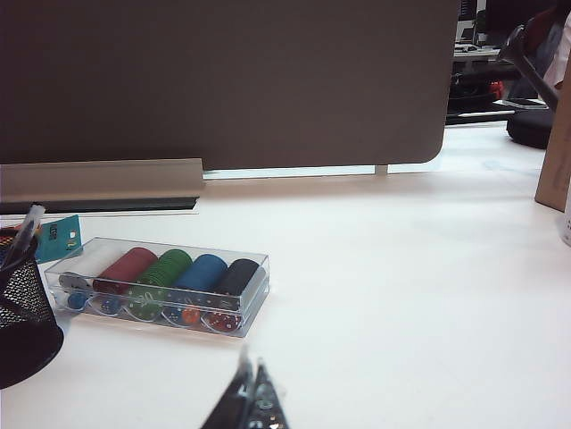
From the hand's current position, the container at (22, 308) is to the left.
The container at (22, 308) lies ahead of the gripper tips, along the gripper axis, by seventeen centimetres.
